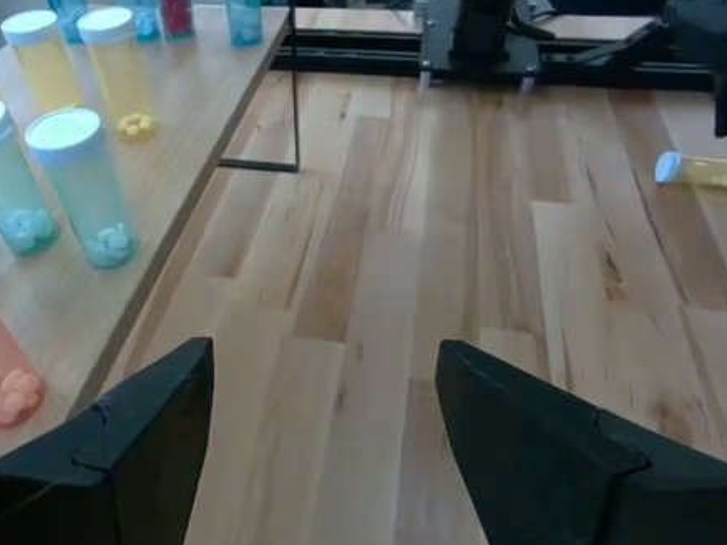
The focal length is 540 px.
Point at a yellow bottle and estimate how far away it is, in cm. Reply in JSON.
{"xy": [30, 27], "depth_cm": 25.4}
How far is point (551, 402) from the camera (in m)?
0.077
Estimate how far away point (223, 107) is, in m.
0.306
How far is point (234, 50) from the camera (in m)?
0.354
